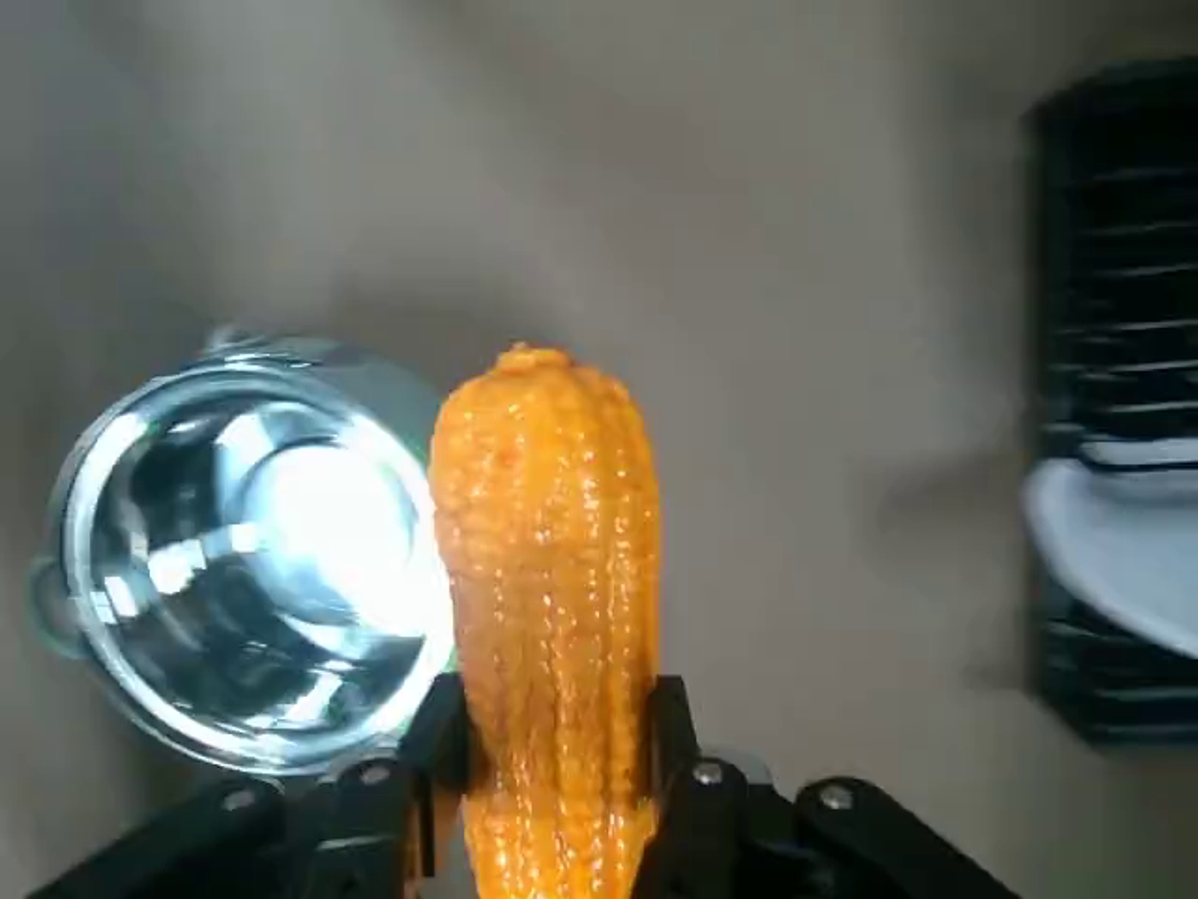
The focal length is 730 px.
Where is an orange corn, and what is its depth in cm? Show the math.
Position in the image: (543, 463)
Opposite edges: (455, 622), (656, 622)
Span in pixels = 656 − 455 = 201 px
Real span ≈ 4.0 cm
Distance = focal length × real span / span in pixels = 730 × 4.0 / 201 = 14.5 cm
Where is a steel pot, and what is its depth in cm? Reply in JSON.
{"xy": [244, 572], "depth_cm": 50.1}
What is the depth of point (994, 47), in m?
0.451
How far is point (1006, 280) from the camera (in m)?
0.473
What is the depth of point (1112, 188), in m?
0.427
